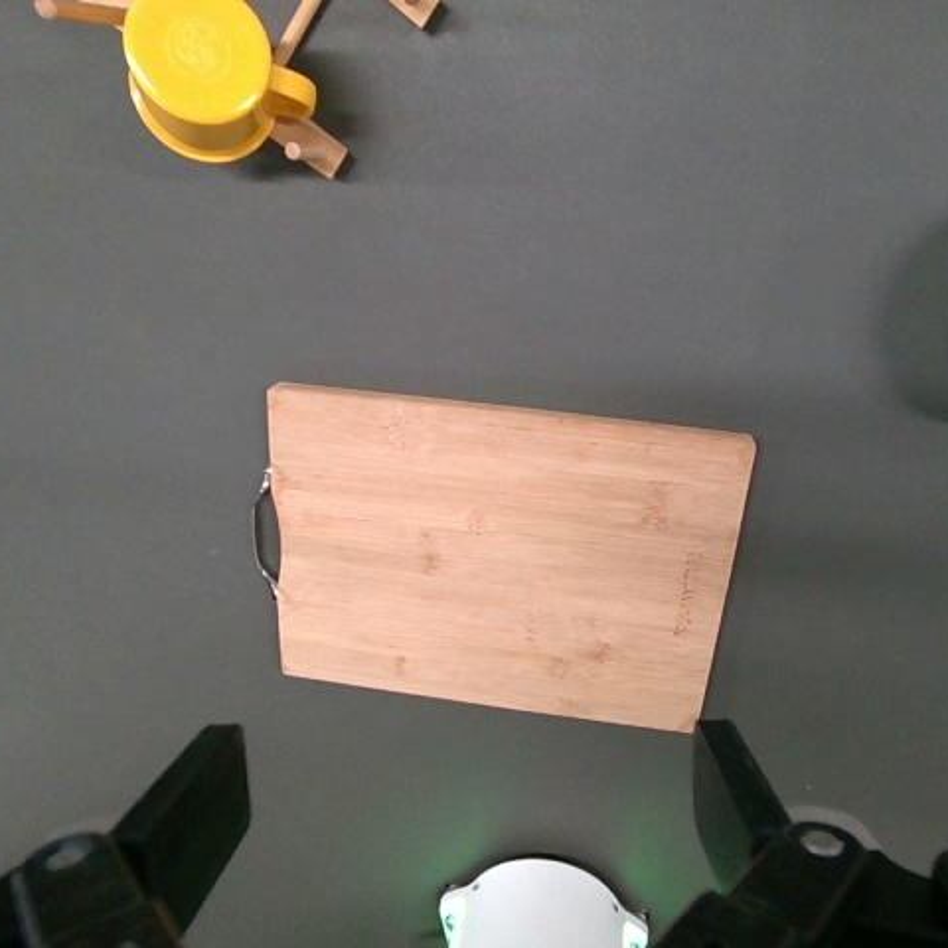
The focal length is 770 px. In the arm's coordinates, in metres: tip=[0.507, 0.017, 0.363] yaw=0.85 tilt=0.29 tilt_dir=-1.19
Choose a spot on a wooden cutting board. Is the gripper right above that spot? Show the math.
Wooden cutting board: at (504, 557)
Where the gripper would land: (578, 386)
Offset right in the picture ≈ -0.052 m
Offset up in the picture ≈ -0.123 m
Picture right, in the arm's axes = (cos(yaw), sin(yaw)) = (cos(0.85), sin(0.85)) = (0.660, 0.751)
Picture up, in the arm's axes = (-sin(yaw), cos(yaw)) = (-0.751, 0.660)
Move = offset right * picture right + offset up * picture up = -0.052 * (0.660, 0.751) + (-0.123) * (-0.751, 0.660) = (0.058, -0.120) m
New position = tip + move = (0.507, 0.017) + (0.058, -0.120) = (0.565, -0.103) m
Length of the move = sqrt(0.058^2 + (-0.120)^2) = 0.133 m
Lined up (within 0.02 m)? 0.133 >= 0.02, so no
